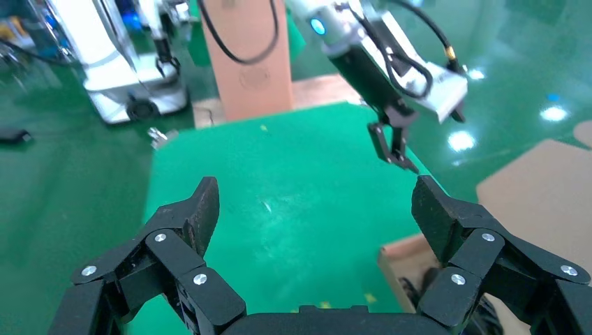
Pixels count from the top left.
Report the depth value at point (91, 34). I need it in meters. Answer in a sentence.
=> The camera is separated from point (91, 34) by 1.5 metres.
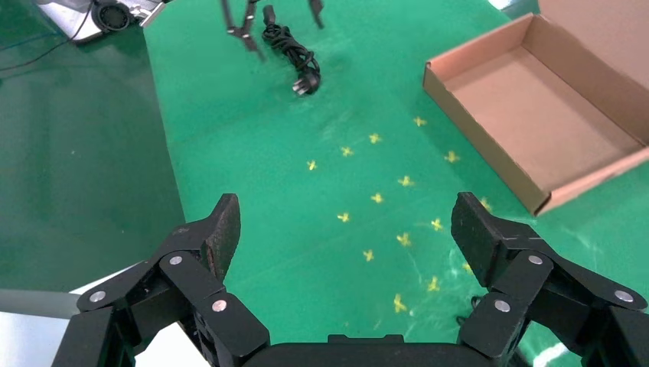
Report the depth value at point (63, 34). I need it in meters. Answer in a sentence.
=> The camera is separated from point (63, 34) by 1.8 metres.
